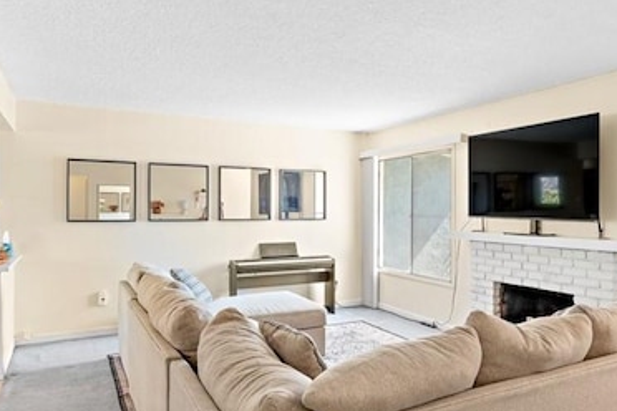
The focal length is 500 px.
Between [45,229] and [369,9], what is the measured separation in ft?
12.6

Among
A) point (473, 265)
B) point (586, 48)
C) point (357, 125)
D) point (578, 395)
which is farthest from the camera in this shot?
point (357, 125)

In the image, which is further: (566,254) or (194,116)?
(194,116)

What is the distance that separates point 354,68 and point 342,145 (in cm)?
273

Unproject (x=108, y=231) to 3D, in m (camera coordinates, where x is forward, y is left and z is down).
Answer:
(5.13, 1.98, 0.26)

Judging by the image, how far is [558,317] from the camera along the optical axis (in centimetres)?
199

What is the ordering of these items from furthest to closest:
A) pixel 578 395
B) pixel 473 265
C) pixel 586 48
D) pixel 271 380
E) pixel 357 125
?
pixel 357 125 → pixel 473 265 → pixel 586 48 → pixel 578 395 → pixel 271 380

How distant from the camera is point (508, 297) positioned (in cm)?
447

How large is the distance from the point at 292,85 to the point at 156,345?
8.30 ft

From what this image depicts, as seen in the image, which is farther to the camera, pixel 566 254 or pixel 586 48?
pixel 566 254

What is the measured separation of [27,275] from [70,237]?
496 mm

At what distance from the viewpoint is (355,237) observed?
6377 mm

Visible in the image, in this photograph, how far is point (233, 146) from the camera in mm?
5667

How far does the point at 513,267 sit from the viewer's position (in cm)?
425

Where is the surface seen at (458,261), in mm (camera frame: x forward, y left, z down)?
(4967, -1544, 569)

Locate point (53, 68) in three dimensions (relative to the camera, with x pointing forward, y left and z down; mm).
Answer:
(3776, 1828, -987)

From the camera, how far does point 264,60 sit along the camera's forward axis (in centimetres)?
345

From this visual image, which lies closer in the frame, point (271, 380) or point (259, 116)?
point (271, 380)

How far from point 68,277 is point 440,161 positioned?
3.95 metres

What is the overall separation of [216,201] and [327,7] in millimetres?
3367

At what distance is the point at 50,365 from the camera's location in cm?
410

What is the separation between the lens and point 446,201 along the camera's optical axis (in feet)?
17.2

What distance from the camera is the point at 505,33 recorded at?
9.29ft
